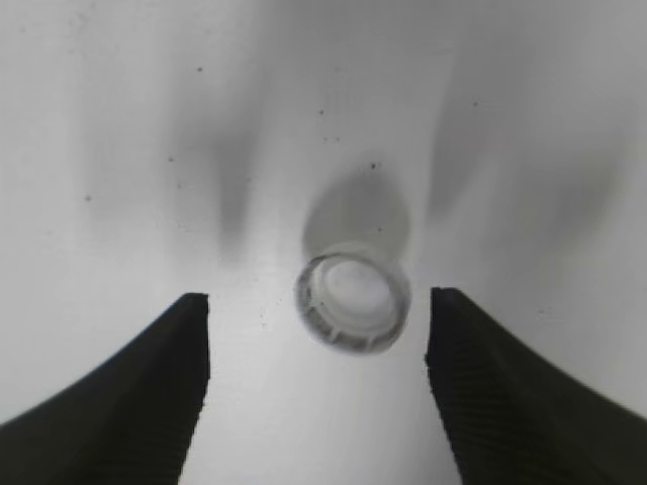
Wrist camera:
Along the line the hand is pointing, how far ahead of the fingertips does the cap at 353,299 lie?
0.021 metres
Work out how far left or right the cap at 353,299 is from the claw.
0.010 metres to the right
